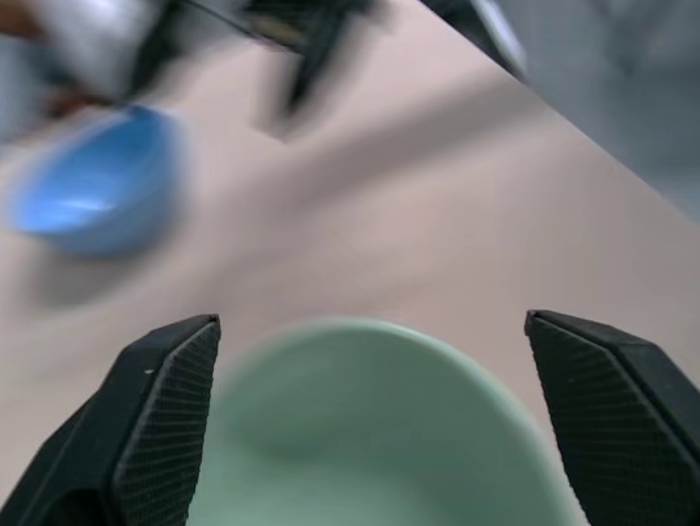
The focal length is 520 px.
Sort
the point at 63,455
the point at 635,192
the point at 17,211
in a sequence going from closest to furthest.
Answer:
the point at 63,455 < the point at 635,192 < the point at 17,211

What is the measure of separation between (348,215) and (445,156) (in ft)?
0.234

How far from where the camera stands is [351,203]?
12.77 inches

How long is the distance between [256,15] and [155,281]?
7.49 inches

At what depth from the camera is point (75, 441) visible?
5.9cm

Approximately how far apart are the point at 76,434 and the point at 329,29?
18.6 cm

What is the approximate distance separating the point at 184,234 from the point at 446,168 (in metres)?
0.182

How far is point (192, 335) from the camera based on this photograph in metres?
0.087

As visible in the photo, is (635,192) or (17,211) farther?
(17,211)

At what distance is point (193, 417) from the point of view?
3.22 inches

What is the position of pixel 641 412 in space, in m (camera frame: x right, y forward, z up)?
(0.037, 0.067, -0.019)

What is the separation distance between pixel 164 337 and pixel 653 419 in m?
0.070

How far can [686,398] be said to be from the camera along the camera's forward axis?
0.217 feet

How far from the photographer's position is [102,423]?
6.1cm

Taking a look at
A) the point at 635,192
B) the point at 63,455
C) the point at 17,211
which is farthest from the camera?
the point at 17,211

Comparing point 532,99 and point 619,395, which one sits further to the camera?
point 532,99

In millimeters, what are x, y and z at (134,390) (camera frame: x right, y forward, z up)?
(-28, 66, -17)

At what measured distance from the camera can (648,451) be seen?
6.5 centimetres

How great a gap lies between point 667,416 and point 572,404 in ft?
0.077

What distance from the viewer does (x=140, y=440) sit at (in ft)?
0.198

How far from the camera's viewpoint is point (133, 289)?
13.32 inches

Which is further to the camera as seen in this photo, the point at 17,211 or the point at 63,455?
the point at 17,211

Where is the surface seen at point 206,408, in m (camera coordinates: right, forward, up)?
(-0.026, 0.090, -0.026)
